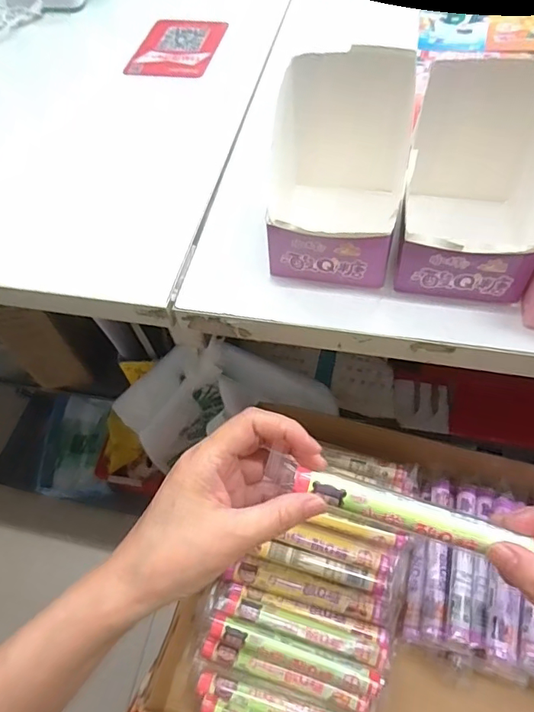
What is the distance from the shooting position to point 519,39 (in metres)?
0.513

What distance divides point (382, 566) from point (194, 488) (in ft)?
0.801

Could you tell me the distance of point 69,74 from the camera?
0.669 m

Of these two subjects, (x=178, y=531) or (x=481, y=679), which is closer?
(x=178, y=531)

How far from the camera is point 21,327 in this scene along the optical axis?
25.79 inches

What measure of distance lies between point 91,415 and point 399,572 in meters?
0.846

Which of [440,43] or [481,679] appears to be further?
[440,43]

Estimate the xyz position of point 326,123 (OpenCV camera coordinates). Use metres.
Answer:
(0.043, -0.171, 0.361)

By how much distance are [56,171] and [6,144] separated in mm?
74

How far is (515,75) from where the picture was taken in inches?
11.92

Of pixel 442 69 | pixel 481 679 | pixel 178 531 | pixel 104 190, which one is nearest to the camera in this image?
pixel 178 531

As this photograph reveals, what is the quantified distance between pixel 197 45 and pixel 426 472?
1.753ft

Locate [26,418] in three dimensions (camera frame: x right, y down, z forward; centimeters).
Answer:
(-56.6, 14.6, 115.5)

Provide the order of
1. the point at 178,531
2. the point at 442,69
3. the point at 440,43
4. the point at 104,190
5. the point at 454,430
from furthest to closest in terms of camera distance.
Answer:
1. the point at 104,190
2. the point at 454,430
3. the point at 440,43
4. the point at 442,69
5. the point at 178,531

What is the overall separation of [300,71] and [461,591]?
43.0 cm

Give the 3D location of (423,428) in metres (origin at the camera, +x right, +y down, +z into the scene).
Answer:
(0.202, 0.094, 0.635)

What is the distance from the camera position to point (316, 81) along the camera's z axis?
0.337 m

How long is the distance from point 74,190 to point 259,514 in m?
0.644

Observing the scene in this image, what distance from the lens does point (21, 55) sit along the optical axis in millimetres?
640

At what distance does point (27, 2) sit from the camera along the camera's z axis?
0.620m

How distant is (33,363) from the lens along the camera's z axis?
28.07 inches

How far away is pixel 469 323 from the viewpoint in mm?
325

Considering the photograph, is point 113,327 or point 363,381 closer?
point 113,327
